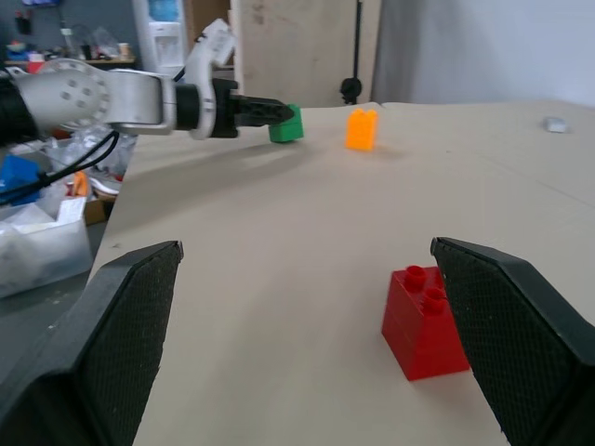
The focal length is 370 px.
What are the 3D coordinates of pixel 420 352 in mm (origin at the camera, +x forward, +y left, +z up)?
(153, -54, -55)

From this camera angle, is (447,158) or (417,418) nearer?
(417,418)

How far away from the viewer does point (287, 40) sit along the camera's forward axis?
1033 millimetres

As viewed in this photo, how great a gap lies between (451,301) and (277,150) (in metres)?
0.366

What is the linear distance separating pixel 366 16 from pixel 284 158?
875 mm

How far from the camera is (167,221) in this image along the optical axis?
0.954ft

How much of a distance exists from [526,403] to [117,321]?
7.4 cm

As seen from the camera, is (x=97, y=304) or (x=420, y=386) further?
(x=420, y=386)

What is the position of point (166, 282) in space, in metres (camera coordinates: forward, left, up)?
(0.090, 0.030, -0.015)

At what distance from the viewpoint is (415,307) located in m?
0.147

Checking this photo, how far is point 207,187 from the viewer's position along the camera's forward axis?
349 millimetres

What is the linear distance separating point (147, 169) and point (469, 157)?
0.362m

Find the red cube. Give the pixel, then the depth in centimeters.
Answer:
(427,321), 14.3 centimeters

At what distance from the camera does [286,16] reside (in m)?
0.998

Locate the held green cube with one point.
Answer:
(286, 126)

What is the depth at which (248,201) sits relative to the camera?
1.060 feet

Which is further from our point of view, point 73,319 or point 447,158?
point 447,158

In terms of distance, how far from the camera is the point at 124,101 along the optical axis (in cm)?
32.3

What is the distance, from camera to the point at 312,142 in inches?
18.45
